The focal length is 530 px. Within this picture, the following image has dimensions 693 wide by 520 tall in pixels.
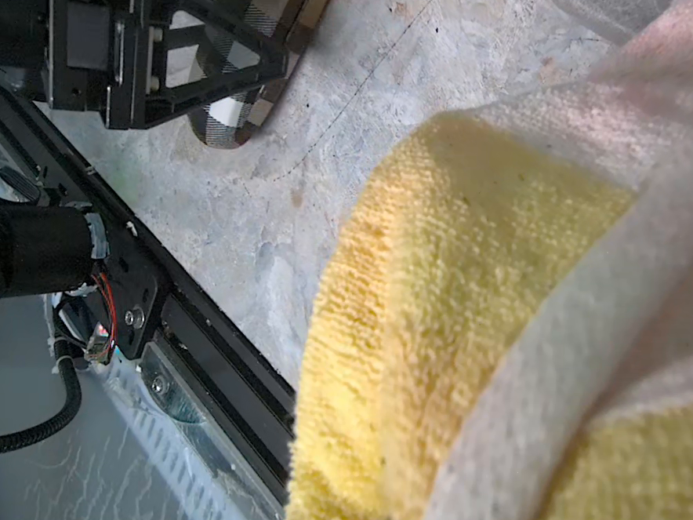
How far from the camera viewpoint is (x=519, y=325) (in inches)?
3.02

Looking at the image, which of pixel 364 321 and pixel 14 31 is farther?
pixel 14 31

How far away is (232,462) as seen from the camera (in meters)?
0.385

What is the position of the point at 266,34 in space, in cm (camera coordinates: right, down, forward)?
(-4.3, -12.1, 30.6)

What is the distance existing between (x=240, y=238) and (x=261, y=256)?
2.5 centimetres

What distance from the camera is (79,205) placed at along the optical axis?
0.480m

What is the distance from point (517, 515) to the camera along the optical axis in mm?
63

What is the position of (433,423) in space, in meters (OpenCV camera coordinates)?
(0.013, 0.021, 0.075)

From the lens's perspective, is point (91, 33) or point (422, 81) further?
point (422, 81)

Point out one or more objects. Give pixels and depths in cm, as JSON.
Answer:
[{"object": "yellow cloth", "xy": [500, 270], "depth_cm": 8.3}]

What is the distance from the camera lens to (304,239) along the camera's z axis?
339 mm

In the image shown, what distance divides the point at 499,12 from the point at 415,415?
0.223 metres

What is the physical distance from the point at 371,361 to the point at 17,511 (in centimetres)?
63.1

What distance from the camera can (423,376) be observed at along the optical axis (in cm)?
7.9

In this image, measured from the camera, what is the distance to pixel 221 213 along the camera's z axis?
0.394 meters

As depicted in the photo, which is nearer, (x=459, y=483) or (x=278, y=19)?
(x=459, y=483)

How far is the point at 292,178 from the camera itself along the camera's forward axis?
34.5 centimetres

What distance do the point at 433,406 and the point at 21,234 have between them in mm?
432
